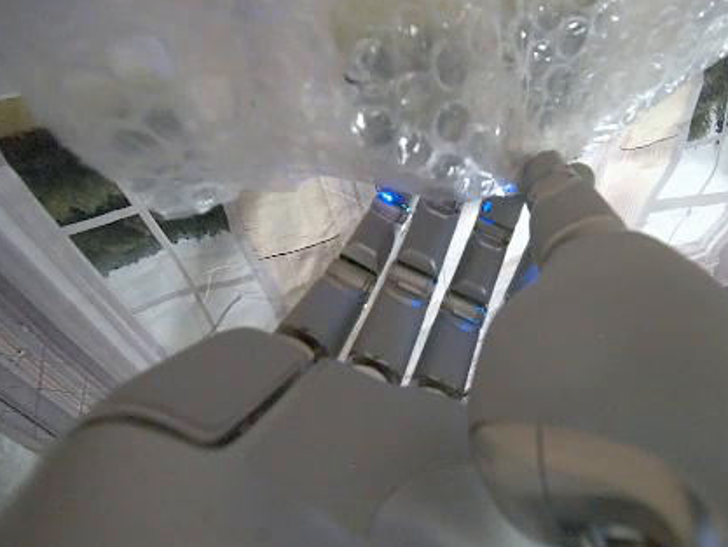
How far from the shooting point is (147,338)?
634 mm

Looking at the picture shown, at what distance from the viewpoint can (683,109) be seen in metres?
0.537

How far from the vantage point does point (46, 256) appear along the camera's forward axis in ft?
1.767

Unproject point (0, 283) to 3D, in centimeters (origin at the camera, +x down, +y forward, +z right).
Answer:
(1.4, 54.0, -39.8)

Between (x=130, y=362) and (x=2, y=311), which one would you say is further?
(x=130, y=362)

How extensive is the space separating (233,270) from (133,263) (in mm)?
113

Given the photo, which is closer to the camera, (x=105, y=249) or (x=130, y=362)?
(x=105, y=249)

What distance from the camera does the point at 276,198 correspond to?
1.755ft

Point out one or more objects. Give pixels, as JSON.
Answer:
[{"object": "bubble wrap", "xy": [458, 74]}]

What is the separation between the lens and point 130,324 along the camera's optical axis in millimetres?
616

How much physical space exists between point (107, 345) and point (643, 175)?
85.6 centimetres

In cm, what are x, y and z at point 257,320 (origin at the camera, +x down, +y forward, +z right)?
(6.7, 62.5, -15.0)

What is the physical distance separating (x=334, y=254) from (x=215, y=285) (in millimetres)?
168

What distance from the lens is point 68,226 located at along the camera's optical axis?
528 millimetres

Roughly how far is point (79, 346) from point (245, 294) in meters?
0.215

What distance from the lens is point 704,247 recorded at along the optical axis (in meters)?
0.748

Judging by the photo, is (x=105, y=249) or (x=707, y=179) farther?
(x=707, y=179)

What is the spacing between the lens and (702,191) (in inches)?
25.42
